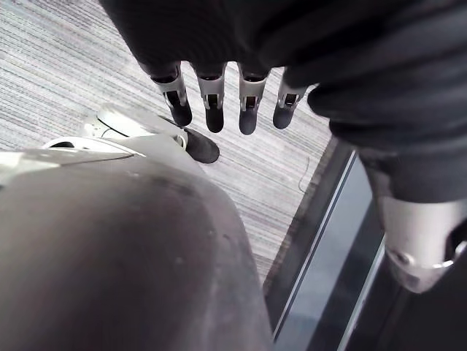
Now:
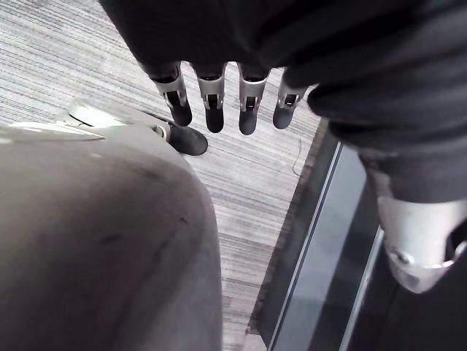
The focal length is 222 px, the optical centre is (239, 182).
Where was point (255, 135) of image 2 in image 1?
[264, 148]
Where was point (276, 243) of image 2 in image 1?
[276, 256]
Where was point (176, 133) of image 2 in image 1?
[191, 140]
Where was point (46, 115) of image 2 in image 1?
[65, 110]
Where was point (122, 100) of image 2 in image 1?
[141, 103]
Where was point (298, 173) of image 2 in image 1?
[303, 190]
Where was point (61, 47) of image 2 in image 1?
[87, 46]
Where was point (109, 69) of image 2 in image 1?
[132, 72]
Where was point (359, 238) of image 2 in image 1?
[358, 259]
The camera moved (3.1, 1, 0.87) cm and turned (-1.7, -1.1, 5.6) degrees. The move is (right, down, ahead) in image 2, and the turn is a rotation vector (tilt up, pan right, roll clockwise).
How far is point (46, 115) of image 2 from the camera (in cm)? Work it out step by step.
Same point in image 1: (65, 110)
Lens distortion: small
Without the rotation = (65, 110) rotated by (1.7, 1.1, -5.6) degrees = (64, 121)
Disparity in x = 64 - 46 = 18 px
Pixels from centre = 64 - 239 = -175 px
Depth = (focal length * move right - pixels from centre * move ahead) / disparity = (222 * 3.1 - (-175) * 0.87) / 18 = (688.2 - (-152.25)) / 18 = 840.45 / 18 = 46.7 cm
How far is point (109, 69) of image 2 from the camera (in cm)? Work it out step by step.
Same point in image 1: (132, 72)
Lens distortion: small
Without the rotation = (132, 72) rotated by (1.7, 1.1, -5.6) degrees = (125, 76)
Disparity in x = 125 - 109 = 16 px
Pixels from centre = 125 - 239 = -114 px
Depth = (focal length * move right - pixels from centre * move ahead) / disparity = (222 * 3.1 - (-114) * 0.87) / 16 = (688.2 - (-99.18)) / 16 = 787.38 / 16 = 49.2 cm
